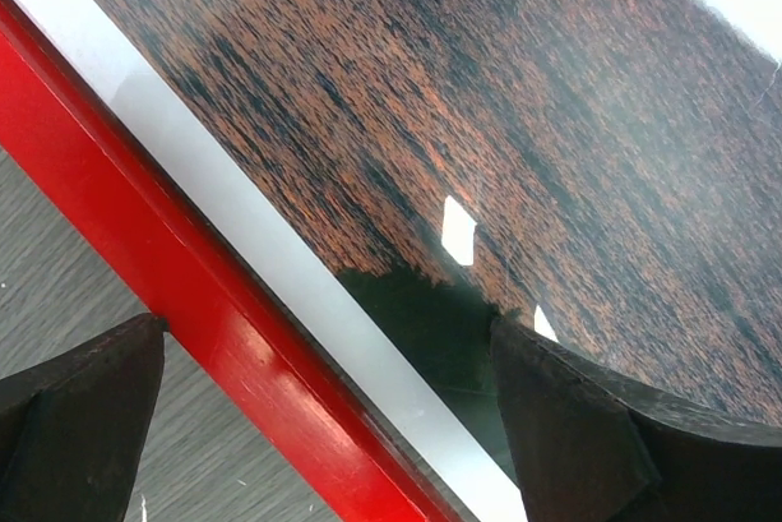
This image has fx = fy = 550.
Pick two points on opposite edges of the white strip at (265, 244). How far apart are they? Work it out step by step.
True size ~ 1.6 cm
Edge pixels: (247, 261), (288, 225)
Size in pixels = sqrt((288 - 247)**2 + (261 - 225)**2) = 55 px
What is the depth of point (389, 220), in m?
0.149
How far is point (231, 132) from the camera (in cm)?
14.6
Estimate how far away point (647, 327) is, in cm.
15.1
